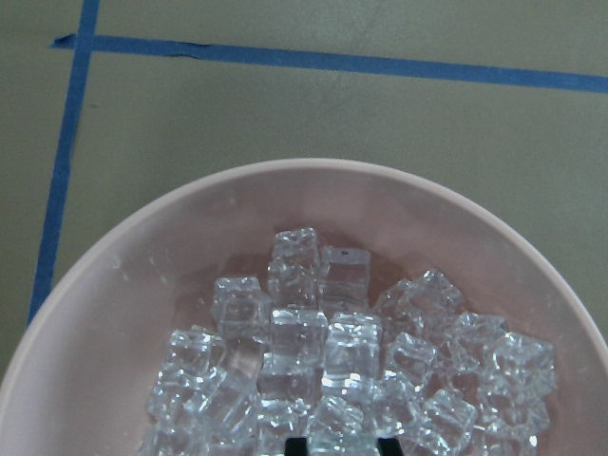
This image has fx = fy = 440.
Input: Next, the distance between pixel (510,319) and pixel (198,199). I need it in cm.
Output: 12.6 centimetres
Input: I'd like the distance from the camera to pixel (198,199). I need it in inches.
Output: 5.9 inches
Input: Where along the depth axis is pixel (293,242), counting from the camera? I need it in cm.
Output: 19.4 centimetres
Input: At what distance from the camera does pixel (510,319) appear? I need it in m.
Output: 0.170 metres
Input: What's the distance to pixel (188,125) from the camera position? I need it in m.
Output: 0.251 metres
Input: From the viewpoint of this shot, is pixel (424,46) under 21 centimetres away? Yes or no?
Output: No
